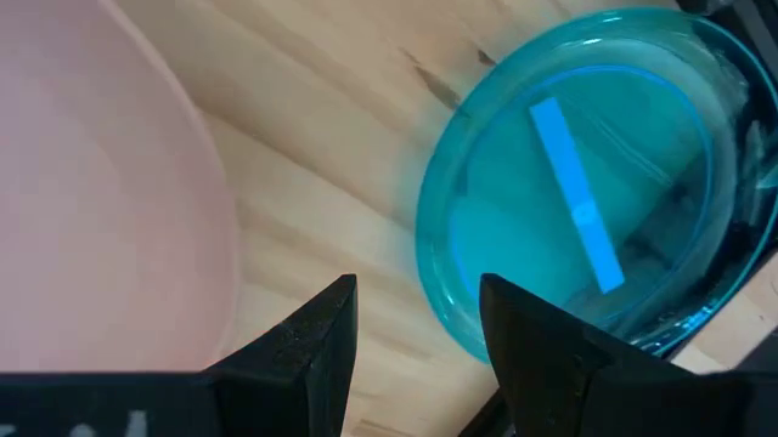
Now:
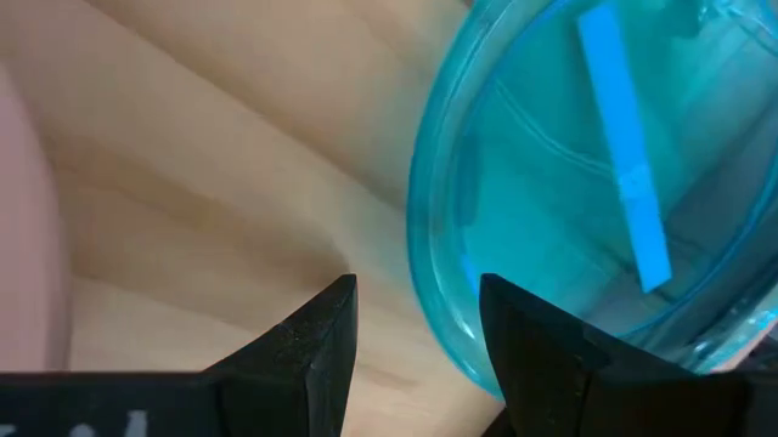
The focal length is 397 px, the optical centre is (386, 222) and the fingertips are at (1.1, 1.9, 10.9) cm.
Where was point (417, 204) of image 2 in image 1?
[423, 225]
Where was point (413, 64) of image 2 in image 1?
[418, 143]
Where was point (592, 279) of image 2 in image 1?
[560, 279]
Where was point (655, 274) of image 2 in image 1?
[611, 279]
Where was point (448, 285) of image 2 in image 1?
[447, 281]
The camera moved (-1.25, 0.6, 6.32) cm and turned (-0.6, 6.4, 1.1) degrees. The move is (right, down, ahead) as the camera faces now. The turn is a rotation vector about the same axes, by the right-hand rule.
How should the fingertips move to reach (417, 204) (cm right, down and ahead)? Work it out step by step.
Same point in image 1: (423, 225)
Lens distortion: small
Corrected for the turn = (423, 225) rotated by (0.6, -6.4, -1.1) degrees = (379, 221)
Shift in x = 379 − 417 = -38 px
Pixels from centre = 379 − 386 = -7 px
Depth = (focal length × move right − pixels from centre × move ahead) / shift = (397 × (-1.25) − (-7) × 6.32) / (-38) = (-496.25 − (-44.24)) / (-38) = -452.01 / (-38) = 11.9 cm
Right of the camera = (x − centre x) × depth / focal length = (417 − 386) × 11.9 / 397 = 0.9 cm
Down from the camera = (y − centre y) × depth / focal length = (204 − 222) × 11.9 / 397 = -0.5 cm
Offset = (right, down, depth) − fingertips = (0.9, -0.5, 11.9) − (1.1, 1.9, 10.9) = (-0.2, -2.4, 1.0) cm
Between the fingers? no
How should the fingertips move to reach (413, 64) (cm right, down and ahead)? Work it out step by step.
Same point in image 1: (418, 143)
Lens distortion: small
Corrected for the turn = (418, 143) rotated by (0.6, -6.4, -1.1) degrees = (372, 139)
Shift in y = 139 − 64 = 75 px
Pixels from centre = 139 − 222 = -83 px
Depth = (focal length × move down − pixels from centre × move ahead) / shift = (397 × 0.6 − (-83) × 6.32) / 75 = (238.2 − (-524.56)) / 75 = 762.76 / 75 = 10.2 cm
Right of the camera = (x − centre x) × depth / focal length = (413 − 386) × 10.2 / 397 = 0.7 cm
Down from the camera = (y − centre y) × depth / focal length = (64 − 222) × 10.2 / 397 = -4.1 cm
Offset = (right, down, depth) − fingertips = (0.7, -4.1, 10.2) − (1.1, 1.9, 10.9) = (-0.4, -6.0, -0.7) cm
Between the fingers? no
